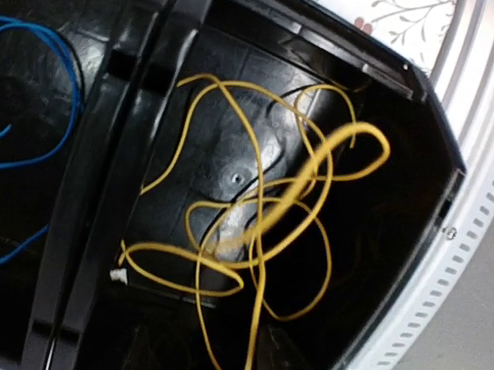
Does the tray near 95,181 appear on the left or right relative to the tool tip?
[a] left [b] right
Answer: [a] left
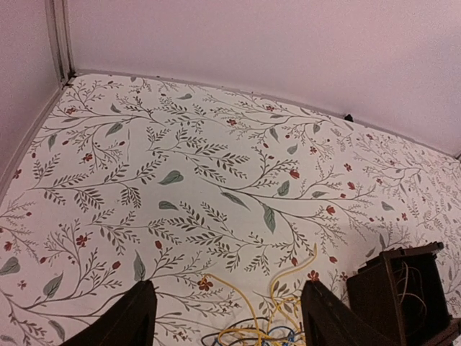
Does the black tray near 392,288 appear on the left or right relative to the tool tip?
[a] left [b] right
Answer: [b] right
